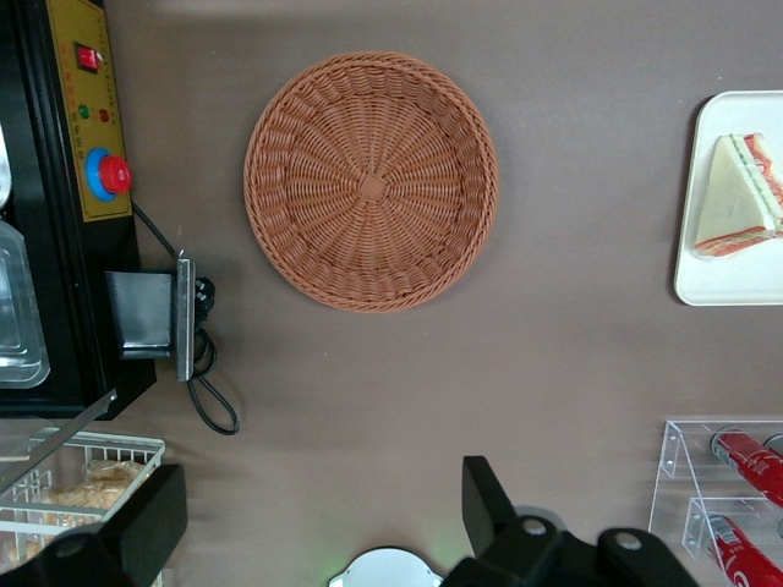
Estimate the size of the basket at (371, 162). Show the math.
Real size ≈ 29.1 cm
Edge pixels: (371, 53), (371, 311)
Size in pixels = 311 - 53 = 258 px
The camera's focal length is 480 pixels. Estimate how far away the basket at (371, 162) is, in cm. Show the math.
Distance = focal length * real size / size in pixels = 480 * 29.1 / 258 = 54.1 cm
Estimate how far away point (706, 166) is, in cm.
59.1
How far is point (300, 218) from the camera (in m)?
0.594
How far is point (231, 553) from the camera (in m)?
0.744
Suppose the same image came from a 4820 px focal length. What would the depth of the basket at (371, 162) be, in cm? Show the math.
Distance = focal length * real size / size in pixels = 4820 * 29.1 / 258 = 543.7 cm
